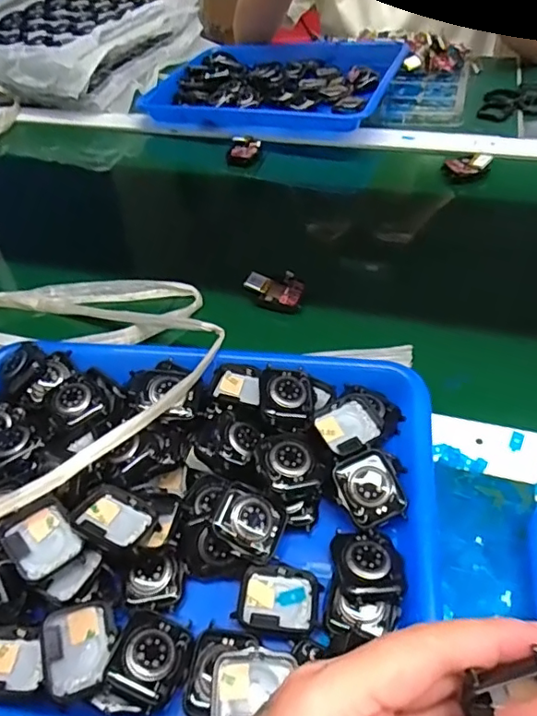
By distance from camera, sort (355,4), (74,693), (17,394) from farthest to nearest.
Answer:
(355,4) > (17,394) > (74,693)

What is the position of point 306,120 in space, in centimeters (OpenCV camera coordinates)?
(4.8, -29.6, 67.8)

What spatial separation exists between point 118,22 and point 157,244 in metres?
1.706

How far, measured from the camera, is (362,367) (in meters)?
0.386

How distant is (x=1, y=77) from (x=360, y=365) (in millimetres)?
696

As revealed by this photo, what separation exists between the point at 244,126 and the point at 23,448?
0.515 meters

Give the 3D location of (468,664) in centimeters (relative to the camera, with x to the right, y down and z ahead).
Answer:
(6.5, 10.0, 17.7)

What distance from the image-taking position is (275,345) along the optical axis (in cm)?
51.2

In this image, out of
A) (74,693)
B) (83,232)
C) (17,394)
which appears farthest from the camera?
(83,232)

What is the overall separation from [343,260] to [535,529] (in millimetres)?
790

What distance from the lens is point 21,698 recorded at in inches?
10.66

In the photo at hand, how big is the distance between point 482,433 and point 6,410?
1.094 feet

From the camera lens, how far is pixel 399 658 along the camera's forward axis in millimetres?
175

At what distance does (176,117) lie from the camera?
725mm

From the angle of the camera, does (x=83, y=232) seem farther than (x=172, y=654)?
Yes

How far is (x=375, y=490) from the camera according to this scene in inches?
12.74

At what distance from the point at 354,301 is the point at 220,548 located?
83.6 centimetres

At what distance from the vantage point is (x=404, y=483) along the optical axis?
0.337 meters

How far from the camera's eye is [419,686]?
0.567ft

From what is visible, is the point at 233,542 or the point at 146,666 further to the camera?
the point at 233,542

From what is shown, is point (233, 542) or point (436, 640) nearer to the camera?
point (436, 640)

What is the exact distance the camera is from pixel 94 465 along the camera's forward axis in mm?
330

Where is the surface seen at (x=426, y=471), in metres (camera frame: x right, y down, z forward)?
(0.097, 0.070, 0.335)
